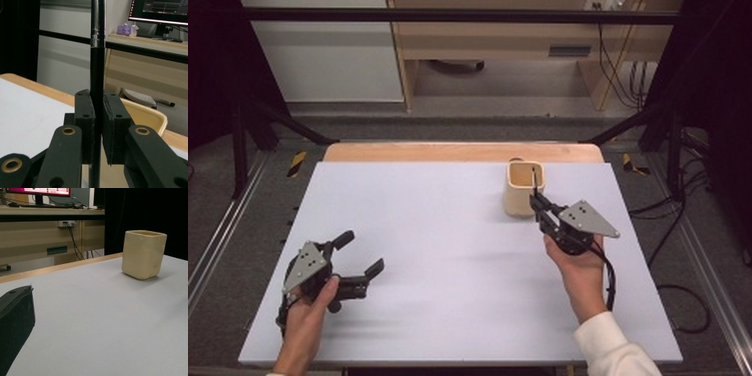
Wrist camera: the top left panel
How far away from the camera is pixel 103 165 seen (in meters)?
0.202

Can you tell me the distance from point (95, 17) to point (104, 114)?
0.164 feet

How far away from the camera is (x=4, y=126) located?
0.325 metres

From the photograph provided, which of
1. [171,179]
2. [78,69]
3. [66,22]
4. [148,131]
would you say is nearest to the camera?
[171,179]

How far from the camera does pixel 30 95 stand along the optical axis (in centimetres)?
46.1

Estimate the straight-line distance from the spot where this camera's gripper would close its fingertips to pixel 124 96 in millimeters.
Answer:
1947

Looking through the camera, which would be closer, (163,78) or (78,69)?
(163,78)

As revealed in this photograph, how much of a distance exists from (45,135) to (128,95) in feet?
5.592

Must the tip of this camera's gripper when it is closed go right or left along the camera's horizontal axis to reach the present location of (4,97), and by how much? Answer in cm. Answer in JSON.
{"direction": "left", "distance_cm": 23.6}

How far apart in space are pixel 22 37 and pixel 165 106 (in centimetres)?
168.9

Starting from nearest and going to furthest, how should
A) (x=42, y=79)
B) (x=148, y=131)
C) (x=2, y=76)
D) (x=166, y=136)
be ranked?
(x=148, y=131) → (x=166, y=136) → (x=2, y=76) → (x=42, y=79)

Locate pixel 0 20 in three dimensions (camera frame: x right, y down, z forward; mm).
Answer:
(-747, -585, 1295)

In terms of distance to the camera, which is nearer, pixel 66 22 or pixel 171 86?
pixel 171 86

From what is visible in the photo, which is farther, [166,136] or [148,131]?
[166,136]

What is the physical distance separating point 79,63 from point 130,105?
1375 mm

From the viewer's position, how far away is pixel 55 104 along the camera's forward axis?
43.7cm

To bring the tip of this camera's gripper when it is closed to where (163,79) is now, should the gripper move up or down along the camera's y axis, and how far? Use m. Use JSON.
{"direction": "up", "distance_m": 0.114}

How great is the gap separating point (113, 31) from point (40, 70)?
0.884m

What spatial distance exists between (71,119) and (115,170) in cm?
13.6

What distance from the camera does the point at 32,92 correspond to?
48.0 cm

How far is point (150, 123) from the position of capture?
23.9cm

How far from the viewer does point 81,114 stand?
0.260 feet

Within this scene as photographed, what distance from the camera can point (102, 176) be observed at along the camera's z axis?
0.208 m

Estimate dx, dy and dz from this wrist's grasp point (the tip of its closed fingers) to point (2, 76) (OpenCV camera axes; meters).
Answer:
(-0.342, -0.073, 0.499)

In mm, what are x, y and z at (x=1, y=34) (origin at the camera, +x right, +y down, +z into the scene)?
(-760, -491, 1331)

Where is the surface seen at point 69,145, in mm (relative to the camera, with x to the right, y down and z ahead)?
(-9, 19, 61)

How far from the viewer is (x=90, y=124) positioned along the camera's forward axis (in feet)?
0.250
